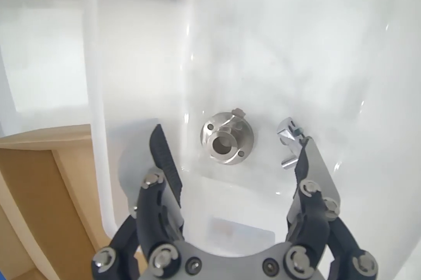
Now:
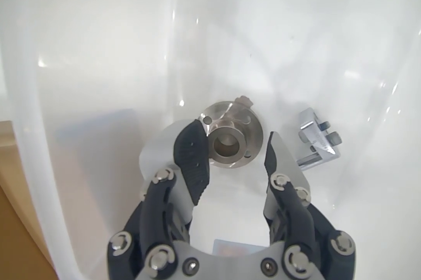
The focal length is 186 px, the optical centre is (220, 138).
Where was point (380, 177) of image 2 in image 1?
[360, 177]
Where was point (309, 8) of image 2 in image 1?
[282, 42]
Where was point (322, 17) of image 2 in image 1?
[293, 48]
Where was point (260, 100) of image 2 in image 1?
[251, 111]
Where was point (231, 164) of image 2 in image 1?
[226, 160]
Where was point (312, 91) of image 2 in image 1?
[290, 103]
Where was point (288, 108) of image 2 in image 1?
[272, 117]
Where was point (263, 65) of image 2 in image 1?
[250, 85]
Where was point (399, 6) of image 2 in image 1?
[359, 33]
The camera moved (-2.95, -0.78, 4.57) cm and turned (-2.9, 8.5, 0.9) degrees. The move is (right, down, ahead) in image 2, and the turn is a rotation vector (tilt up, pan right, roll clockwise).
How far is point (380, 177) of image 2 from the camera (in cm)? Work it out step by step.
Same point in image 1: (360, 177)
Lens distortion: too large to triangulate
Estimated depth ≈ 16.1 cm
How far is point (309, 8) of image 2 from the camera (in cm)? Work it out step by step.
Same point in image 1: (282, 42)
Lens distortion: too large to triangulate
Estimated depth ≈ 11.8 cm
